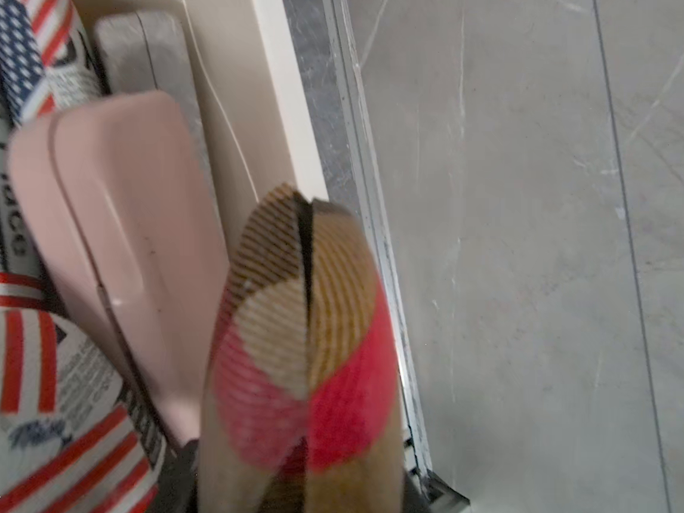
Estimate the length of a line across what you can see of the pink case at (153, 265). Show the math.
Real size ≈ 5.3 cm
Endpoints: (62, 298), (224, 241)
Size in pixels = √((224 - 62)² + (298 - 241)²) = 172 px
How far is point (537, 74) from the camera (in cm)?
29.7
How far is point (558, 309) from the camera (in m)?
0.316
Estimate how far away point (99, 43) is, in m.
0.159
